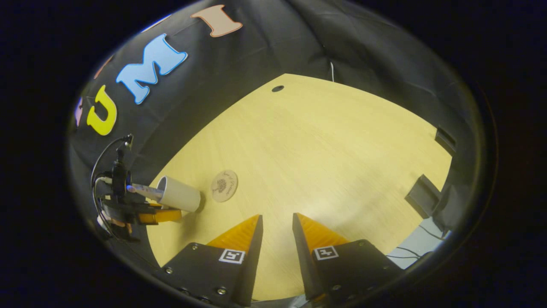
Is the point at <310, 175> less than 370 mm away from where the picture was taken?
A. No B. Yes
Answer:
B.
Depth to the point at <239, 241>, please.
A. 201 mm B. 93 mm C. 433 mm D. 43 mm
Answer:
B.
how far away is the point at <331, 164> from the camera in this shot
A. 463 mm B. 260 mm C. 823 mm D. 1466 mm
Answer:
B.
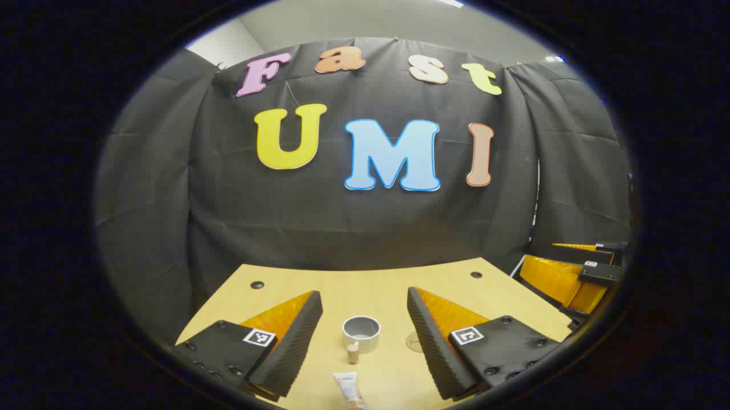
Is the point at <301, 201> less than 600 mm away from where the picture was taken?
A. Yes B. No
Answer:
B.
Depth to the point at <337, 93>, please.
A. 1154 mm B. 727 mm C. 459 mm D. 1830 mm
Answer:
B.
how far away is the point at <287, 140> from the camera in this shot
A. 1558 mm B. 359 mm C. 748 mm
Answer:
C.
